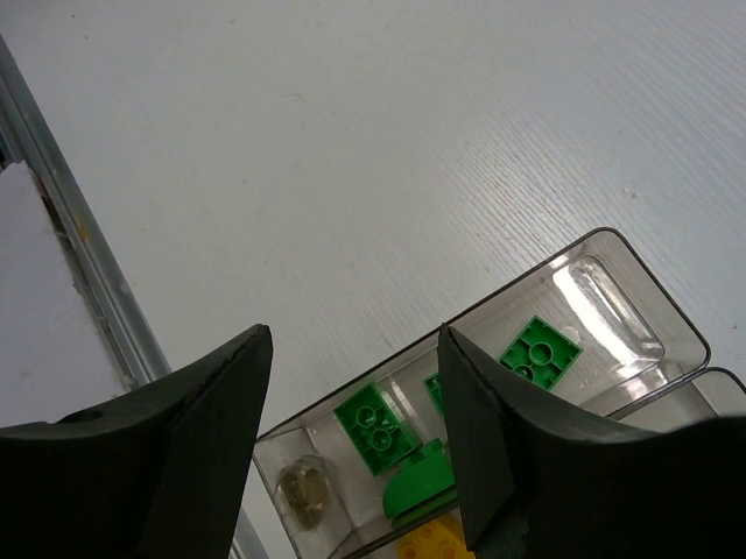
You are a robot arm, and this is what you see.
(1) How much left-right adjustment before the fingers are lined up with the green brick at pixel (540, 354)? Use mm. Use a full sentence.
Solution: Measured left/right from the fingertips, the green brick at pixel (540, 354) sits 100 mm right.
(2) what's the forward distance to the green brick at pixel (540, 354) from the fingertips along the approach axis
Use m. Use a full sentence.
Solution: The green brick at pixel (540, 354) lies ahead of the gripper tips, along the gripper axis, by 0.051 m.
